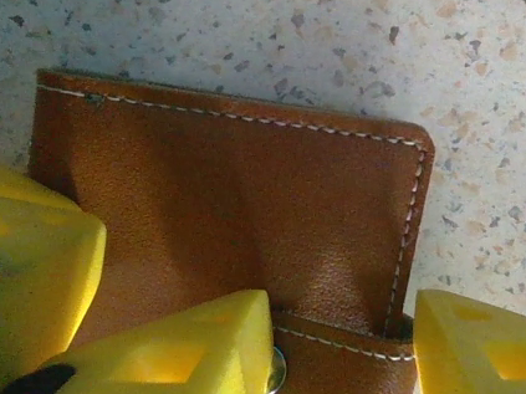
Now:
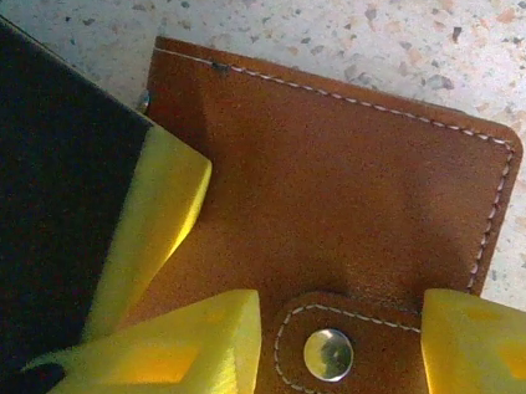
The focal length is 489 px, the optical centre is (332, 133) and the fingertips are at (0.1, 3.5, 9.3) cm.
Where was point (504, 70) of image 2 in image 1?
[447, 69]
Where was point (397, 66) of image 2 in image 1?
[332, 76]
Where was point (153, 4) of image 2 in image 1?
[49, 29]
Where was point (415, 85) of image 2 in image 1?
[354, 94]
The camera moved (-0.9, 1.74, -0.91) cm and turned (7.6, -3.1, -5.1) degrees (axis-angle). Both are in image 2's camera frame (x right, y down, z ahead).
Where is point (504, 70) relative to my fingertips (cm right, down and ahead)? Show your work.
Same point in image 1: (447, 69)
Lens distortion: small
Corrected for the turn = (447, 69) rotated by (-7.6, 3.1, 5.1) degrees = (477, 145)
Shift in y = 145 - 70 = 75 px
Pixels from centre = 145 - 133 = 12 px
Depth = (focal length * move down - pixels from centre * move ahead) / shift = (489 * 1.74 - 12 * (-0.91)) / 75 = (850.86 - (-10.92)) / 75 = 861.78 / 75 = 11.5 cm
Right of the camera = (x - centre x) * depth / focal length = (504 - 332) * 11.5 / 489 = 4.0 cm
Down from the camera = (y - centre y) * depth / focal length = (70 - 133) * 11.5 / 489 = -1.5 cm
Offset = (right, down, depth) - fingertips = (4.0, -1.5, 11.5) - (0.1, 3.5, 9.3) = (3.9, -5.0, 2.2) cm
Is that point where the fingertips would close? no
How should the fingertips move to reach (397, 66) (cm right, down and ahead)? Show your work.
Same point in image 1: (332, 76)
Lens distortion: small
Corrected for the turn = (332, 76) rotated by (-7.6, 3.1, 5.1) degrees = (361, 142)
Shift in y = 142 - 66 = 76 px
Pixels from centre = 142 - 133 = 9 px
Depth = (focal length * move down - pixels from centre * move ahead) / shift = (489 * 1.74 - 9 * (-0.91)) / 76 = (850.86 - (-8.19)) / 76 = 859.05 / 76 = 11.3 cm
Right of the camera = (x - centre x) * depth / focal length = (397 - 332) * 11.3 / 489 = 1.5 cm
Down from the camera = (y - centre y) * depth / focal length = (66 - 133) * 11.3 / 489 = -1.5 cm
Offset = (right, down, depth) - fingertips = (1.5, -1.5, 11.3) - (0.1, 3.5, 9.3) = (1.4, -5.0, 2.0) cm
Is that point where the fingertips would close? no
